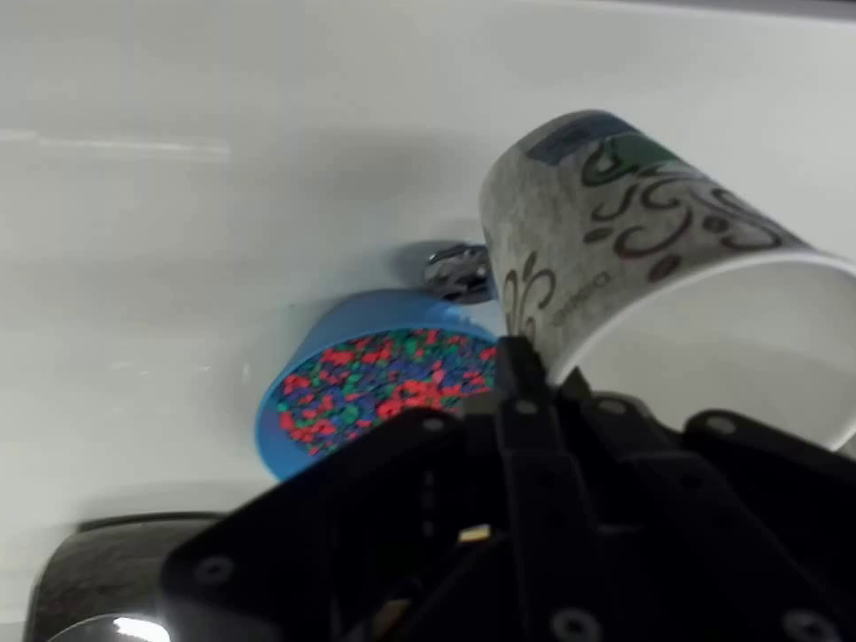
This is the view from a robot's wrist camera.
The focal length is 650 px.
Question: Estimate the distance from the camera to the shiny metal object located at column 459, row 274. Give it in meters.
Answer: 0.38

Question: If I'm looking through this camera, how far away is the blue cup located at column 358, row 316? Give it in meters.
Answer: 0.37

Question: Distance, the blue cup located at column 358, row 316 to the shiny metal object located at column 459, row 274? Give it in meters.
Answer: 0.07

